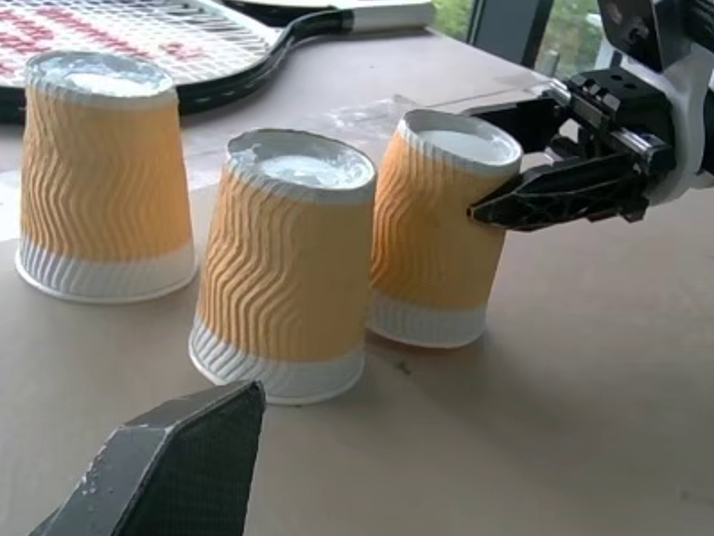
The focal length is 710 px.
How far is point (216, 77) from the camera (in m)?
0.49
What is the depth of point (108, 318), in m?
0.30
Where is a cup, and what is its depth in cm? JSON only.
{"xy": [104, 235], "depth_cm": 28.3}
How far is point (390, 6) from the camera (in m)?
0.79
